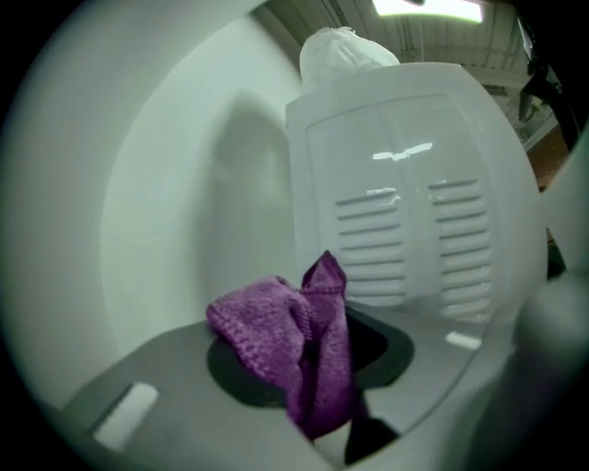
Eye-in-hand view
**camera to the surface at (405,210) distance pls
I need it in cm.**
About 9.2 centimetres from the camera.

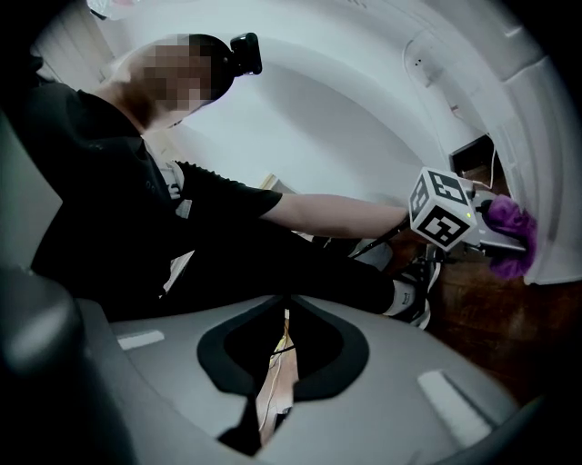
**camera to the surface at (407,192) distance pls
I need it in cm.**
About 33.5 centimetres from the camera.

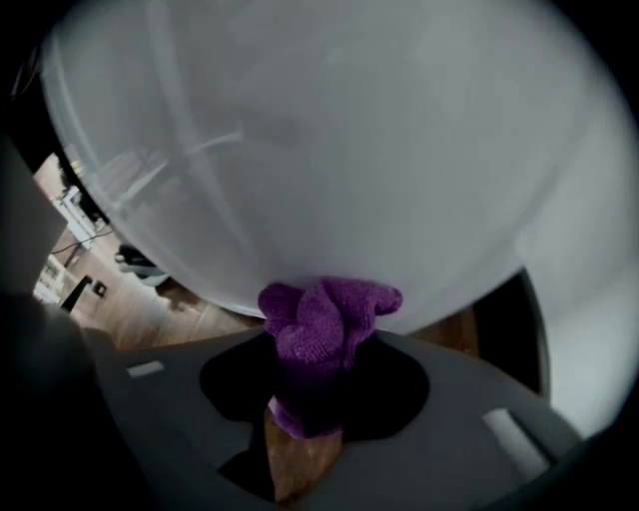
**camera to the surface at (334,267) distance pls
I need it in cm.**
About 9.5 centimetres from the camera.

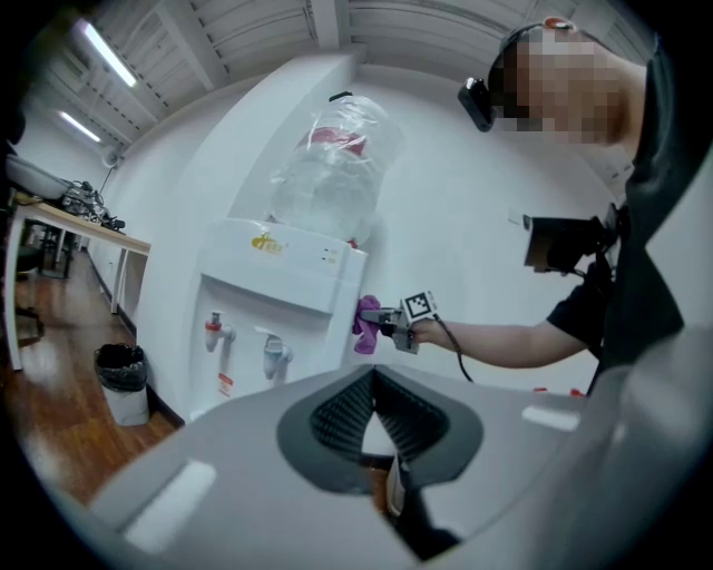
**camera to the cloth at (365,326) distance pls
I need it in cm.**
About 44.7 centimetres from the camera.

